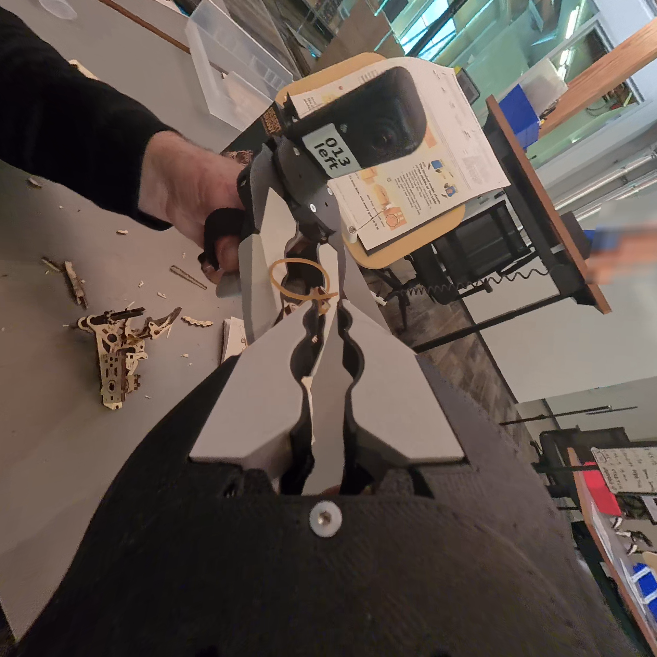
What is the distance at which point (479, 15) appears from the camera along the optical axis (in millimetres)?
3485

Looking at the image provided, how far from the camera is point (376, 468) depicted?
0.07 m

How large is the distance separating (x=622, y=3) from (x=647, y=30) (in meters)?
1.53

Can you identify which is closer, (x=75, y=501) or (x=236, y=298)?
(x=75, y=501)

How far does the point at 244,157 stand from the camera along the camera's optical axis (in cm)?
44.2

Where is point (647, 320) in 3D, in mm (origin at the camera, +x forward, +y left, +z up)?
(3283, -3805, 92)

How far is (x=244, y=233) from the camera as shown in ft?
0.50

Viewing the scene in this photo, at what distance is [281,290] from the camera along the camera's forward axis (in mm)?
145

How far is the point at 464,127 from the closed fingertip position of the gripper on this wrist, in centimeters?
61.9

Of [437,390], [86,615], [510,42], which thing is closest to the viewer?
[86,615]

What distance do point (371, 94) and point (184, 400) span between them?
186 millimetres

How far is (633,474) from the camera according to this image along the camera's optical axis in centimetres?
116.1

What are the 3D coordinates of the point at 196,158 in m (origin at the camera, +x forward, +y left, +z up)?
(0.206, 0.099, 0.127)

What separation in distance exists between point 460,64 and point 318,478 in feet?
17.07

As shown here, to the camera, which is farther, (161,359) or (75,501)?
(161,359)

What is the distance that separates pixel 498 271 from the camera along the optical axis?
6.885ft

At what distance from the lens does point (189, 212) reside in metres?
0.21

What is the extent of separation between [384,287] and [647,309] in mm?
3376

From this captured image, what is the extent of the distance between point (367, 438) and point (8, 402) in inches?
12.82

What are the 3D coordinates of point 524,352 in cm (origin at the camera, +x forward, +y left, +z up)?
(410.1, -291.4, -35.4)

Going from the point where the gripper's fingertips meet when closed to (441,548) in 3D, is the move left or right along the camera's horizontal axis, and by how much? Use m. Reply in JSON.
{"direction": "right", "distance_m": 0.018}

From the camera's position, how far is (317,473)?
0.43 metres

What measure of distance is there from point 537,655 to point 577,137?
183.96 inches

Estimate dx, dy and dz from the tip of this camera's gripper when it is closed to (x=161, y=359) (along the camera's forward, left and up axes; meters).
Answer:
(0.178, 0.201, -0.052)

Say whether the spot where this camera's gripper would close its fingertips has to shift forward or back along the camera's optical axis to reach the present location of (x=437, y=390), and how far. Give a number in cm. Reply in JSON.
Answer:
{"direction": "back", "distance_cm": 7.1}

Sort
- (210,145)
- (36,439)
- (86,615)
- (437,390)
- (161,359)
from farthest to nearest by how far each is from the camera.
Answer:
1. (210,145)
2. (161,359)
3. (36,439)
4. (437,390)
5. (86,615)
